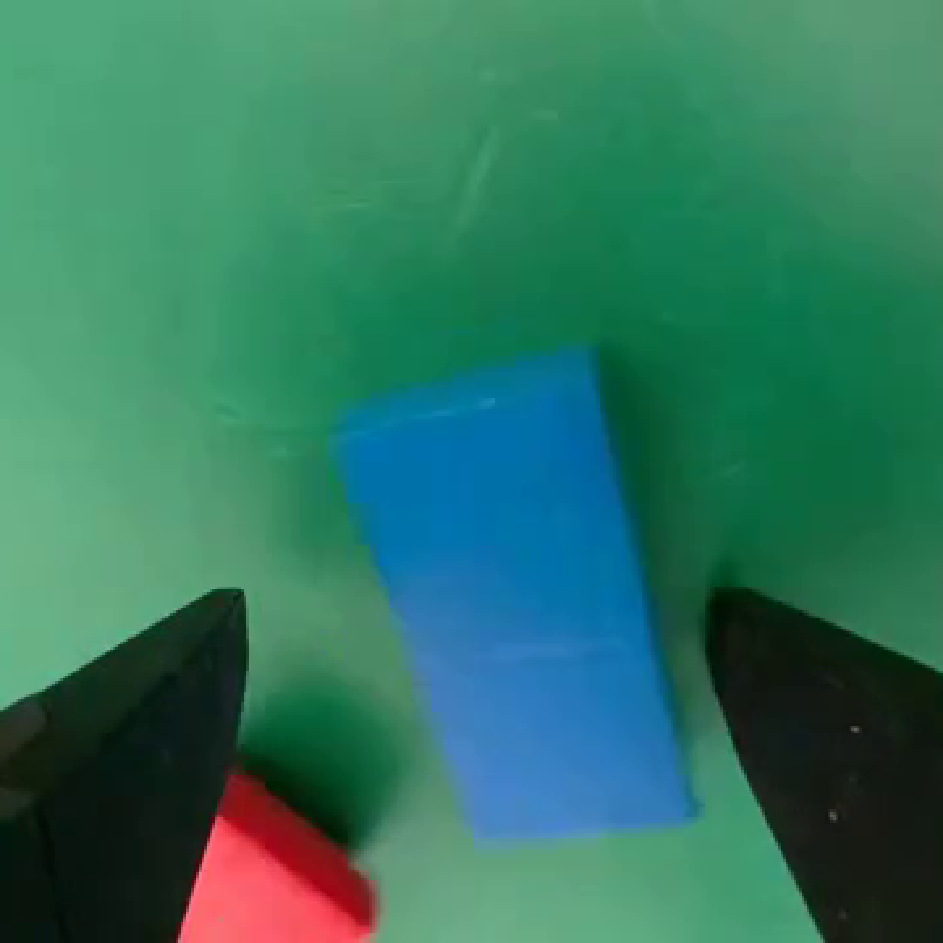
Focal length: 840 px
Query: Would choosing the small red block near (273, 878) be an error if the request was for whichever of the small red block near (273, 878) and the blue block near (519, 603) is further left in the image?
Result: No.
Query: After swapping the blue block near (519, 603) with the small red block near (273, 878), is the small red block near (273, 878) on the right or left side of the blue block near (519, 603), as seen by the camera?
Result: Right.
